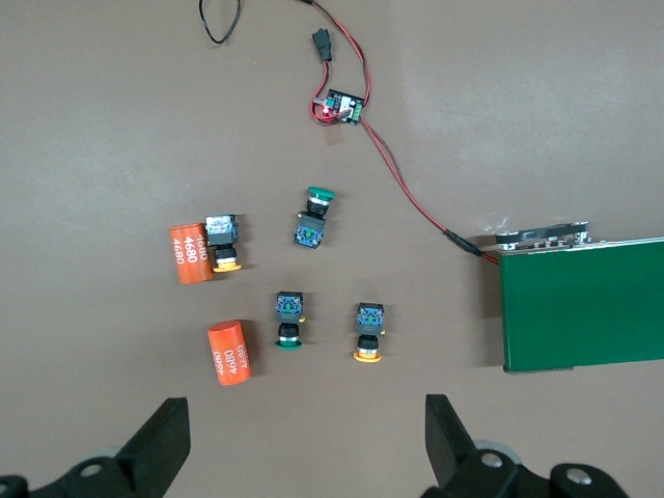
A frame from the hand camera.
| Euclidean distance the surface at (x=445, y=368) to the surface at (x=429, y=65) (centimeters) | 41.8 |
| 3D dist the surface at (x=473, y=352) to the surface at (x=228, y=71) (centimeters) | 51.8 |
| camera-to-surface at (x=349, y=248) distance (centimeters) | 56.6 |
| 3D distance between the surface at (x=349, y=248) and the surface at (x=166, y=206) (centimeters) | 26.7 |
